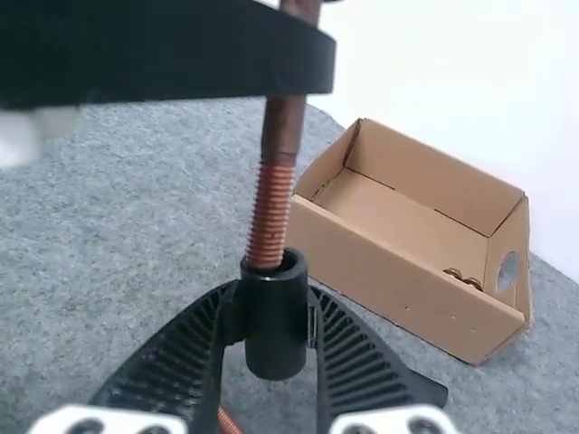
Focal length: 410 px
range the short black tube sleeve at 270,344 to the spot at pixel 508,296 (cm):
28.4
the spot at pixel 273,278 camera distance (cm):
11.1
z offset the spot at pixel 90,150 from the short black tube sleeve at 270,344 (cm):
26.5
